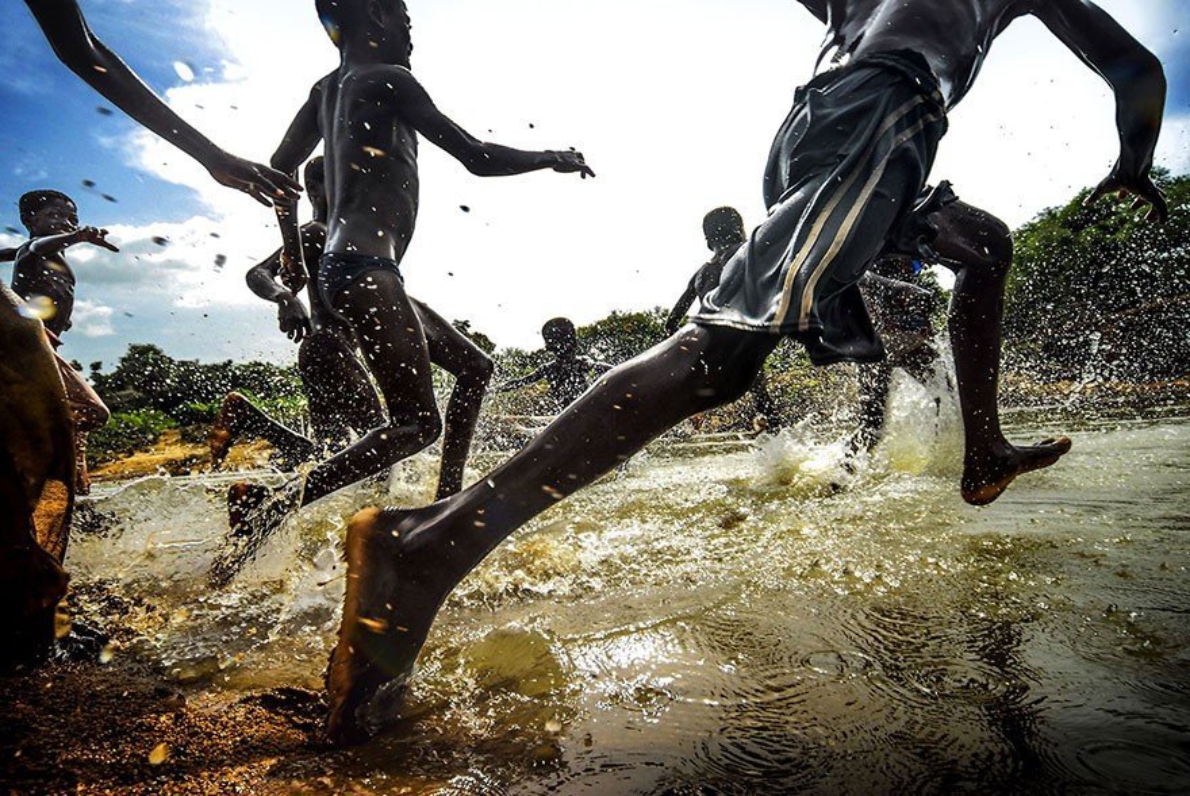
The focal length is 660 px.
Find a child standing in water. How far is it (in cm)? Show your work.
Location: (58, 299)
Edge pixels: (42, 191), (88, 491)
Span in the image = sqrt((88 - 42)**2 + (491 - 191)**2) = 304 px
Physical span ~ 105.0 cm
Depth = focal length * physical span / span in the image = 660 * 105.0 / 304 = 228.0 cm
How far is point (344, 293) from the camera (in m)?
1.27
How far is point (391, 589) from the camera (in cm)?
67.9
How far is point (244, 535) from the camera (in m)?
1.23
